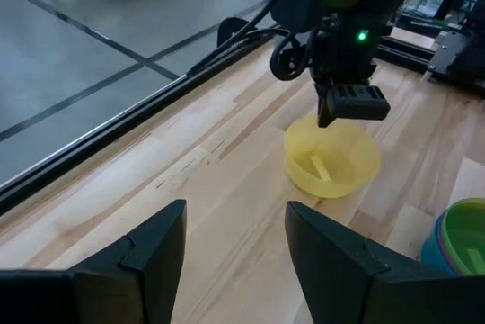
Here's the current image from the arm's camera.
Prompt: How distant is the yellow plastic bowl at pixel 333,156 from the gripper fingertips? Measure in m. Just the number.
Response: 0.334

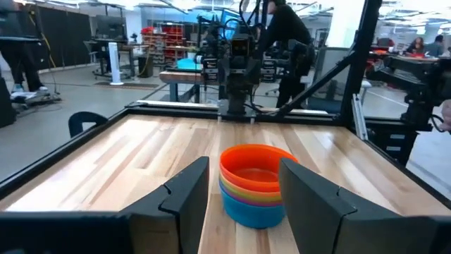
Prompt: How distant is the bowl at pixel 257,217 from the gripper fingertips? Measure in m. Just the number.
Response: 0.223

